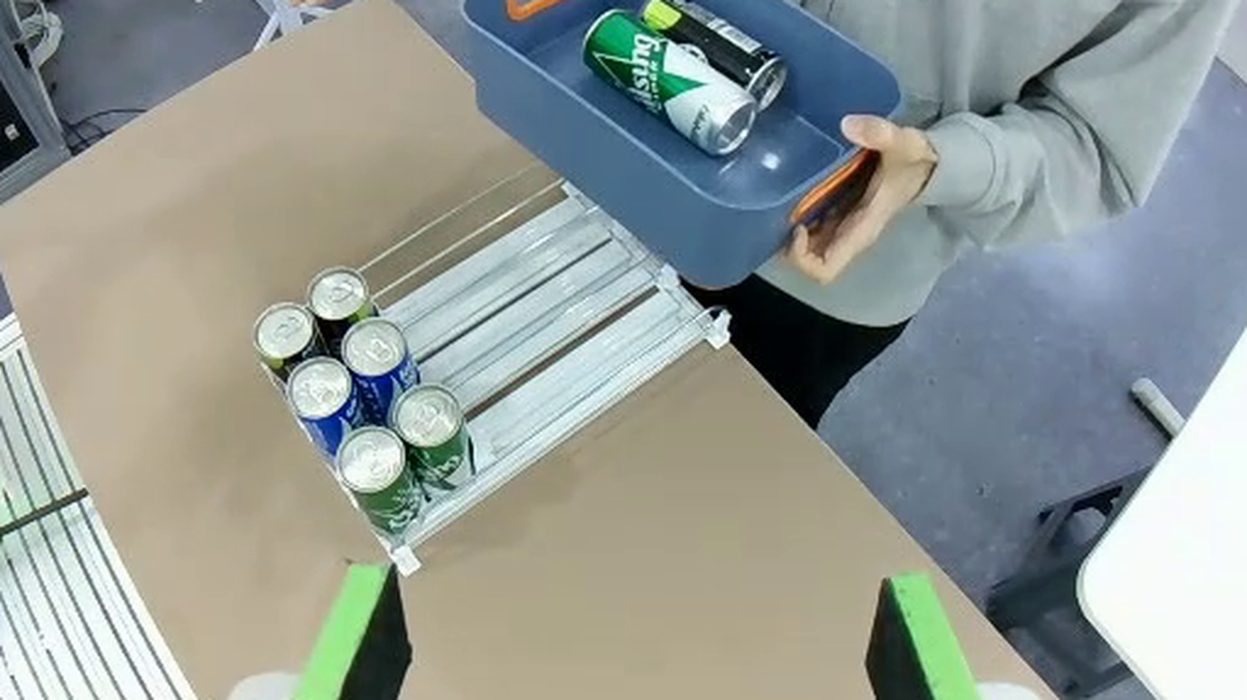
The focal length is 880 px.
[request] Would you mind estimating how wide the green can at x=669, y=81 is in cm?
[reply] 5.7 cm
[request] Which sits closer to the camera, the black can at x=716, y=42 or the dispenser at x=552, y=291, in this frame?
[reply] the black can
